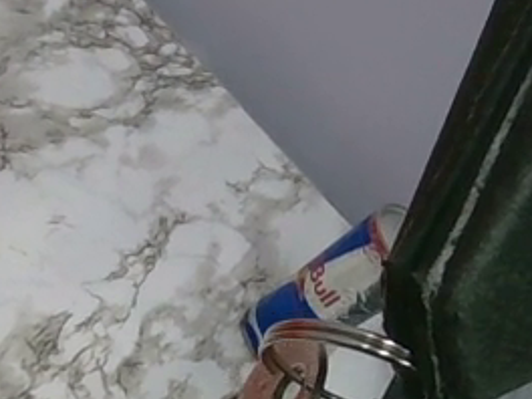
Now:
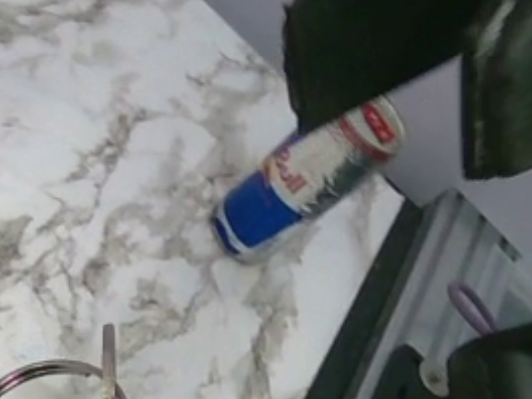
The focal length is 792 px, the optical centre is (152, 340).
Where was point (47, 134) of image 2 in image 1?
[91, 232]
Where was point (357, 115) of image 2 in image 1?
[393, 239]
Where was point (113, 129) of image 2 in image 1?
[154, 231]
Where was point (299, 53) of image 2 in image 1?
moved
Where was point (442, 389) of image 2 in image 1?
out of view
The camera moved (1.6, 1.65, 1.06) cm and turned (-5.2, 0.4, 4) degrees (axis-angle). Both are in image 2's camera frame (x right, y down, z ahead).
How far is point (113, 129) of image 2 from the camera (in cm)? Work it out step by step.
In image 1: (154, 231)
Lens distortion: small
With the camera's turn undone = (154, 231) rotated by (5.2, -0.4, -4) degrees = (138, 157)
Disparity in y = 157 − 129 = 28 px
Pixels from centre = 157 − 340 = -183 px
Depth = (focal length × move down − pixels from centre × move ahead) ÷ disparity = (792 × 1.65 − (-183) × 1.06) ÷ 28 = (1306.8 − (-193.98)) ÷ 28 = 1500.78 ÷ 28 = 53.6 cm
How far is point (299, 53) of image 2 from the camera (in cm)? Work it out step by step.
In image 1: it moved, so can't triangulate
Estimated depth ≈ 9.4 cm
